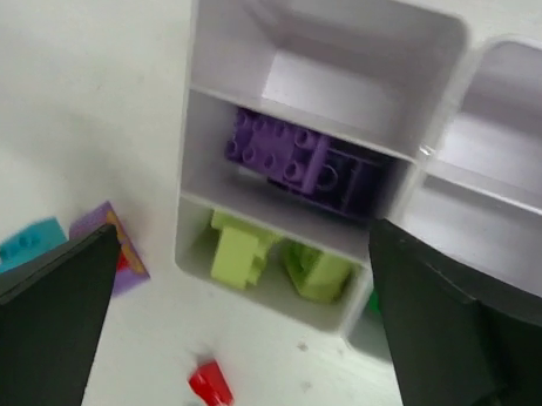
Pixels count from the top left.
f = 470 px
How far do I shift left or right to line up with the white six-compartment plastic tray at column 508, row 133?
1) left: 6 in
2) right: 6 in
2)
How far must I push the gripper forward so the fingertips line up with the white six-compartment plastic tray?
1) 8 in
2) 2 in
3) 4 in
3)
